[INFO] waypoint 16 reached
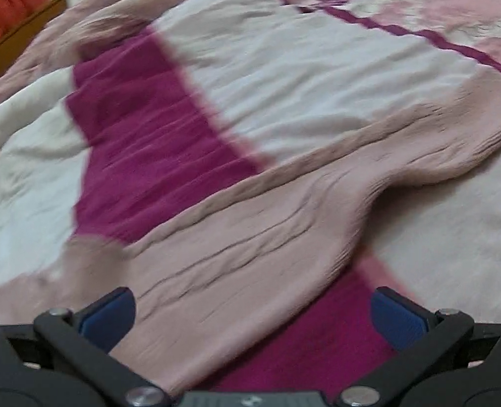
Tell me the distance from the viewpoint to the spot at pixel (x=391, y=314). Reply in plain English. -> The camera is 4.2 inches from the spot at pixel (x=391, y=314).
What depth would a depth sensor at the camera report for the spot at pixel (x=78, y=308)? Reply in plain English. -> It's 8.6 inches away.
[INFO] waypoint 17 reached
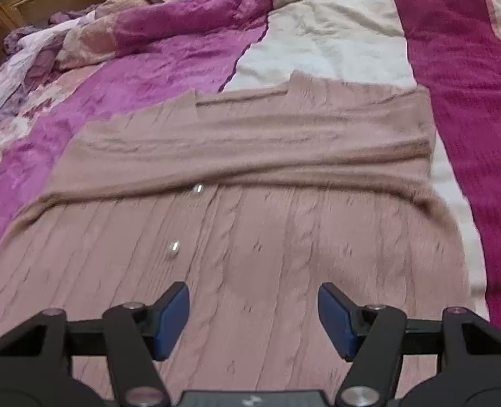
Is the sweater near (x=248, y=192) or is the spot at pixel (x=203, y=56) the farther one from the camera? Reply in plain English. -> The spot at pixel (x=203, y=56) lies farther out.
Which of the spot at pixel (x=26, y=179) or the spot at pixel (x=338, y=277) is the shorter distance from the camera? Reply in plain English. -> Looks like the spot at pixel (x=338, y=277).
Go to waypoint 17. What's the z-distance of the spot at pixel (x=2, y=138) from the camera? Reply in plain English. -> The depth is 25.0 inches.
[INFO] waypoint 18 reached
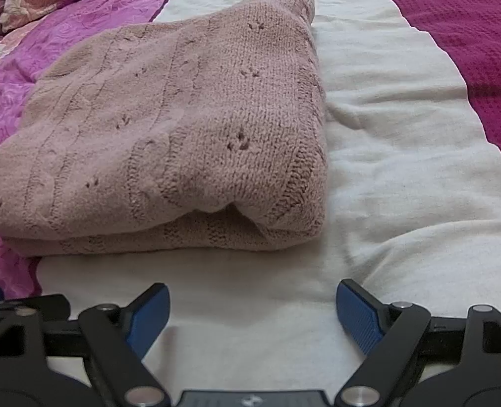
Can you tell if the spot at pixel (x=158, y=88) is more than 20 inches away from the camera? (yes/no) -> No.
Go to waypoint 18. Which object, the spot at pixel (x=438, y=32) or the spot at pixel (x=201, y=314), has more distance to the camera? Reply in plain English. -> Looks like the spot at pixel (x=438, y=32).
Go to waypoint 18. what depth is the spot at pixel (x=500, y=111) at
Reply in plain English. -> Around 7.6 inches.
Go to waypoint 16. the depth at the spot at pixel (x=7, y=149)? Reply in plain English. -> Depth: 21.0 inches.
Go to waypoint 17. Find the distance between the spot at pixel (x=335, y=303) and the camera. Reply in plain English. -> 4.4 inches, roughly.
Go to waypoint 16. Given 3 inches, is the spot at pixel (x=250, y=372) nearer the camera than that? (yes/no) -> No.
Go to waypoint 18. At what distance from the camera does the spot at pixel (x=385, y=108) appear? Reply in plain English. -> Looks like 8.2 inches.
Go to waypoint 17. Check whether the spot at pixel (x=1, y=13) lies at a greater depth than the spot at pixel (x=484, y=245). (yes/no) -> Yes.
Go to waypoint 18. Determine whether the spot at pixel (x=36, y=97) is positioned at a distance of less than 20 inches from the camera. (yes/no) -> Yes.
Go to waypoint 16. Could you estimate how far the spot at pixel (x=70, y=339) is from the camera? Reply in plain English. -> Maybe 2.8 inches.
